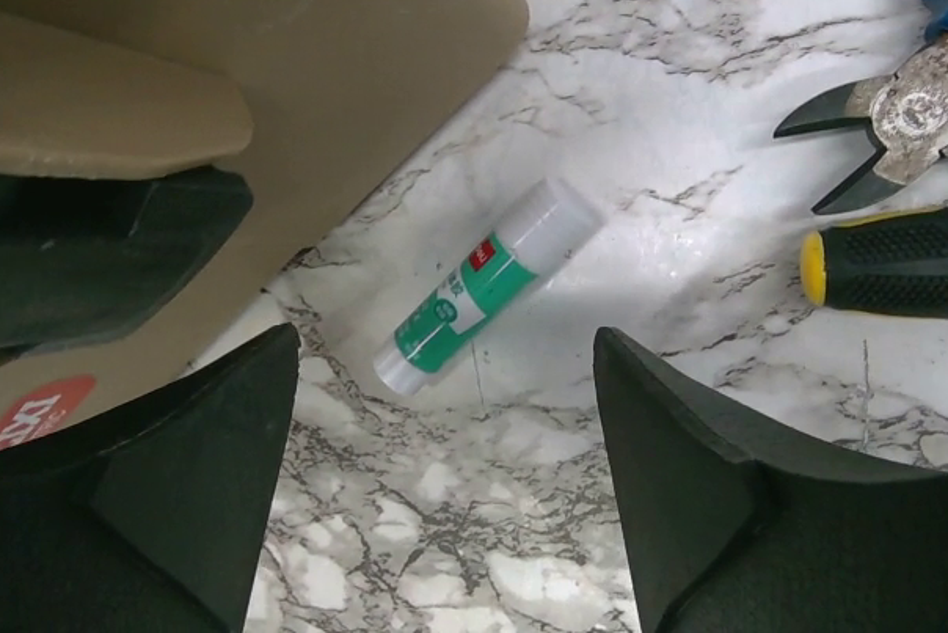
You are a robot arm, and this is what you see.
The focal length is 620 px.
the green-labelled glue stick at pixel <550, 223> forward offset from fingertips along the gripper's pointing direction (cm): 4.1
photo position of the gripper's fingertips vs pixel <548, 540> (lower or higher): higher
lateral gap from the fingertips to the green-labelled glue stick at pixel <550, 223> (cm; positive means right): 2.9
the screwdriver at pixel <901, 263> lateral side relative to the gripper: right
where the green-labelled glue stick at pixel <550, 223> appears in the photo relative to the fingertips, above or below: above
